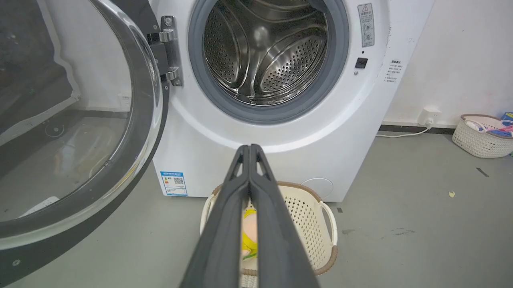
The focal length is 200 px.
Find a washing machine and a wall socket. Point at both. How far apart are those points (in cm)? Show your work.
Washing machine: at (219, 57), depth: about 75.2 cm
Wall socket: at (430, 113), depth: about 102.0 cm
Difference in the image plane: about 110.5 cm
Depth difference = 102.0 - 75.2 = 26.8 cm
Total distance = sqrt(difference in the image plane^2 + depth difference^2) = sqrt(110.5^2 + 26.8^2) = 113.7 cm
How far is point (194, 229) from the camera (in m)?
0.591
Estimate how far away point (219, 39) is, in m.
0.716
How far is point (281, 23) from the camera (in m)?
0.676
